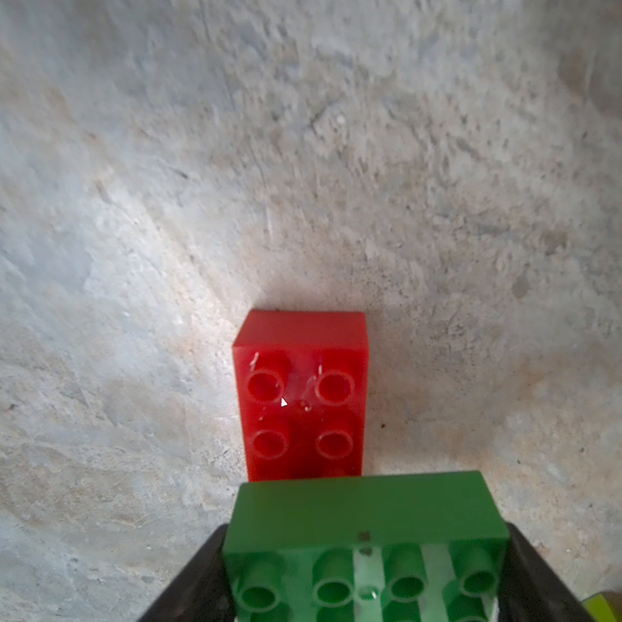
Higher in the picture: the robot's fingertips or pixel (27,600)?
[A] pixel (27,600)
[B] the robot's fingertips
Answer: B
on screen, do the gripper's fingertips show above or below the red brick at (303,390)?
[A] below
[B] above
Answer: A
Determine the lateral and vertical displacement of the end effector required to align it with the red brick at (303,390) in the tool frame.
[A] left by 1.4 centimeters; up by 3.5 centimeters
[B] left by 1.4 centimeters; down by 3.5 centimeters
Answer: A
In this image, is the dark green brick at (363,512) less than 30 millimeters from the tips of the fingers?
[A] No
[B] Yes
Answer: B
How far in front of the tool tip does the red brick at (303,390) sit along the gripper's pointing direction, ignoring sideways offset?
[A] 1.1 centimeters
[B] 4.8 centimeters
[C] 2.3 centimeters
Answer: A
